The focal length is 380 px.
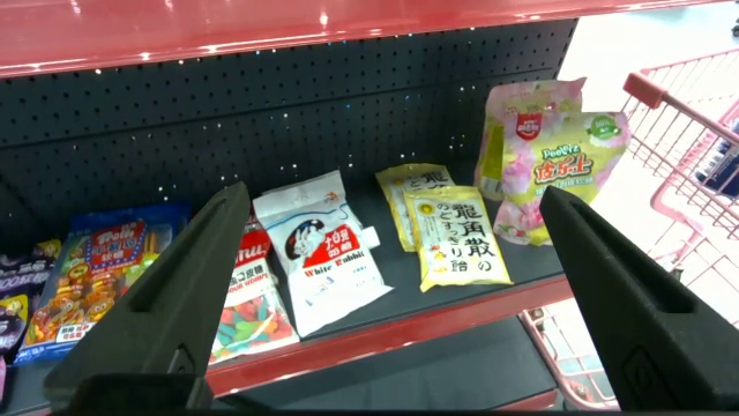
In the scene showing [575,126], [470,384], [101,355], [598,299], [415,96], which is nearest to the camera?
[101,355]

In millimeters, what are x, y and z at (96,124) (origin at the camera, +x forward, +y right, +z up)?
(508, -370, 123)

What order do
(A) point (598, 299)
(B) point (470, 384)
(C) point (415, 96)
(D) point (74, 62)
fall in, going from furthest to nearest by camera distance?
(B) point (470, 384), (C) point (415, 96), (D) point (74, 62), (A) point (598, 299)

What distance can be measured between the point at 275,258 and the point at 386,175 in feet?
0.830

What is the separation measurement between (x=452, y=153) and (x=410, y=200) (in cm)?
16.5

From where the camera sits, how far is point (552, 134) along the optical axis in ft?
1.668

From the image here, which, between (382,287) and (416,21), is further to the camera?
(382,287)

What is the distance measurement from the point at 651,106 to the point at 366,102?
0.405 m

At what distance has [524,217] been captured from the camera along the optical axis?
22.07 inches

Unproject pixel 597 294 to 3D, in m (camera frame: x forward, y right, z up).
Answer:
(0.101, 0.061, -0.021)

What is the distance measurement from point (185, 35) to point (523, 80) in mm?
608

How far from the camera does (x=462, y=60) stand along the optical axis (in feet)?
1.980

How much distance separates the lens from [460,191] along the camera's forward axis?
25.25 inches

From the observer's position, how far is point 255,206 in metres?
0.556

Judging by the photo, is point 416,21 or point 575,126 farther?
point 575,126

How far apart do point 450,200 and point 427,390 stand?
45.9 centimetres

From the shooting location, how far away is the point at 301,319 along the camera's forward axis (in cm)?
49.1

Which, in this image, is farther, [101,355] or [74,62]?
[74,62]

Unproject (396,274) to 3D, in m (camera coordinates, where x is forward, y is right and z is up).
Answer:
(0.549, 0.039, -0.086)

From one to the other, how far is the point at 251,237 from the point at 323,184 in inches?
5.42

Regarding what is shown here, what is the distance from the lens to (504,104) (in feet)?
1.773

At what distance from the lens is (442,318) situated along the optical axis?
0.525m

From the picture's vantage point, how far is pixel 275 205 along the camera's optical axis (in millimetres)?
567
